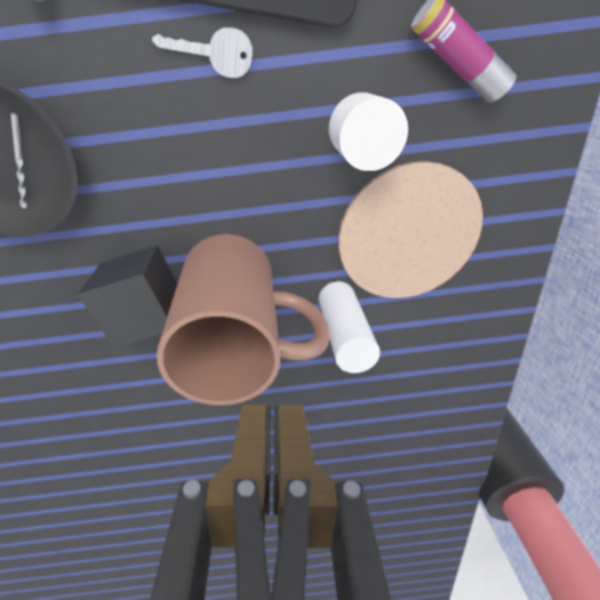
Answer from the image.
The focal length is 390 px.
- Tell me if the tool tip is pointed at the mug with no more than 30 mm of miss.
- nope
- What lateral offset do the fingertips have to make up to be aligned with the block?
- Best guess: 91 mm to the left.
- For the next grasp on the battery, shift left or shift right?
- My answer: right.
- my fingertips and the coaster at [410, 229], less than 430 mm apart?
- yep
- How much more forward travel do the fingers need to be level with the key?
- Estimated 160 mm.
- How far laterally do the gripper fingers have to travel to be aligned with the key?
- 30 mm to the left or so.
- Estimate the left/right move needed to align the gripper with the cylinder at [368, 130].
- 52 mm to the right, more or less.
